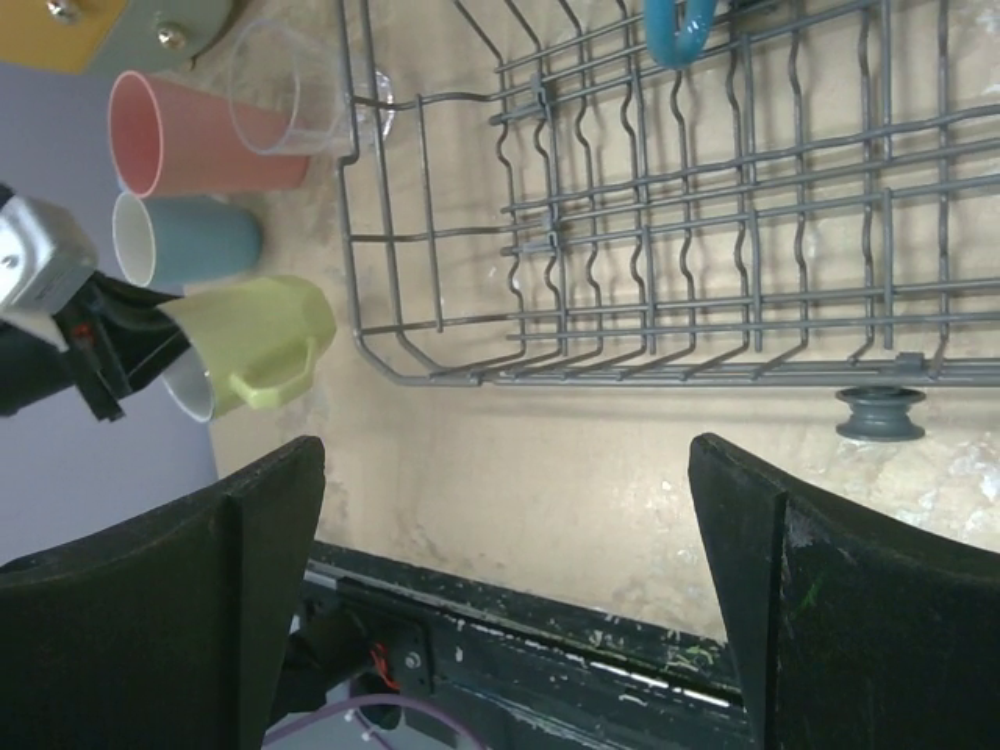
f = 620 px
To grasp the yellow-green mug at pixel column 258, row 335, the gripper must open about 11 centimeters.
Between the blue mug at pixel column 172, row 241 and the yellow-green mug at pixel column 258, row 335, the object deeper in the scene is the blue mug.
